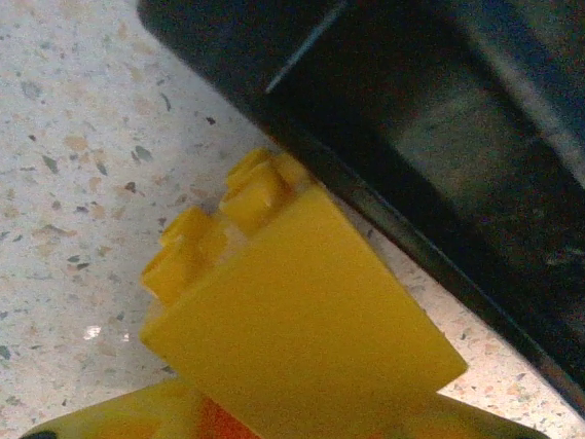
The orange-yellow plastic brick at (285, 321) has a width of 0.031 m.
Physically, the orange-yellow plastic brick at (285, 321) is about 0.048 m in length.
The picture puts the orange-yellow plastic brick at (285, 321) at a depth of 0.055 m.
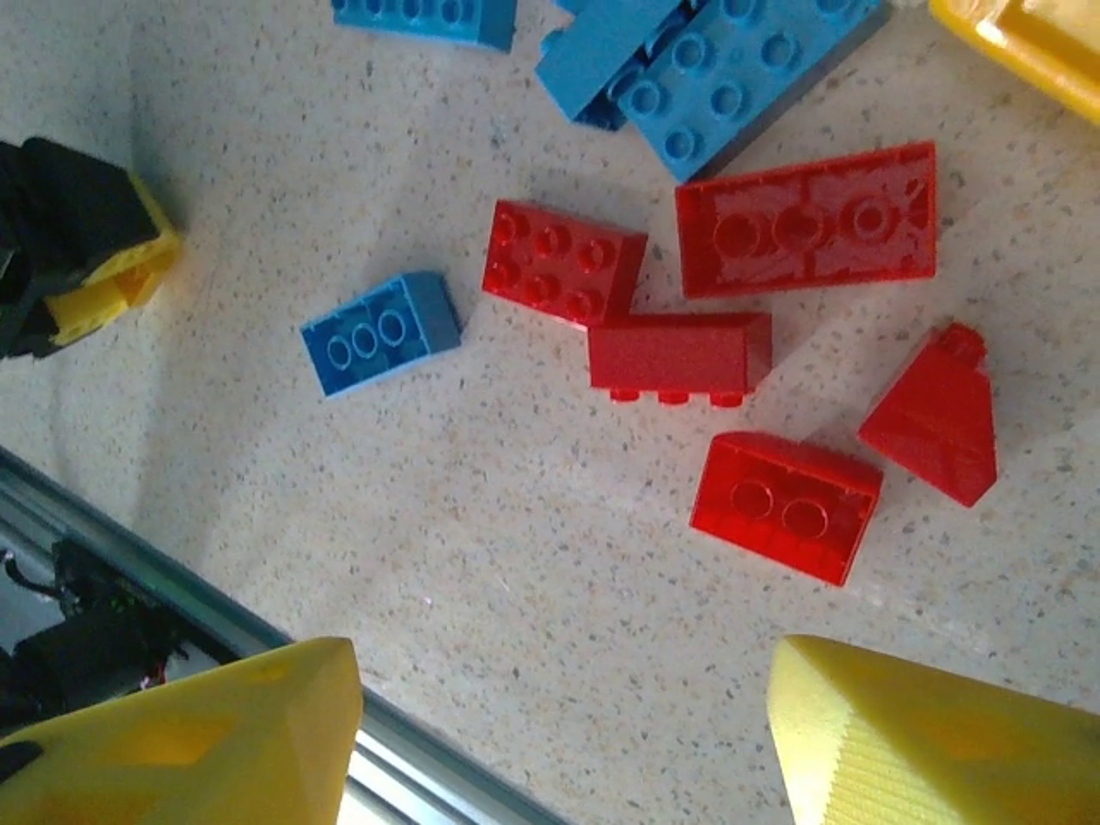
The blue lego at (403, 322) has a width of 0.031 m.
The picture puts the blue lego at (403, 322) at a depth of 0.250 m.
